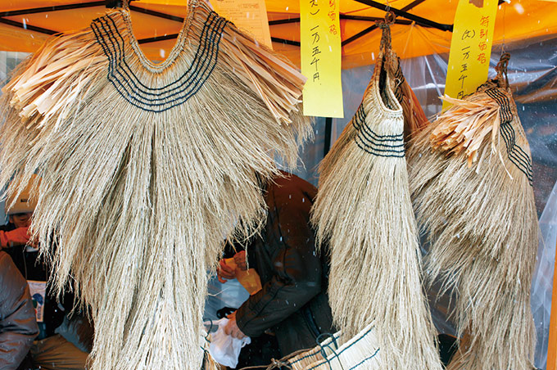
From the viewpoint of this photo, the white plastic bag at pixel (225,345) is 1.836 m away.
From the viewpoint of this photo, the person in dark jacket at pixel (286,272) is 1.691 m away.
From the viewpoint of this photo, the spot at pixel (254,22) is 1.417 m away.
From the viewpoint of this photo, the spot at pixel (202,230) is 1.317 m away.
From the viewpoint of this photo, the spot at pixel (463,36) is 1.674 m away.
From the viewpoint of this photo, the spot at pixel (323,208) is 1.548 m away.
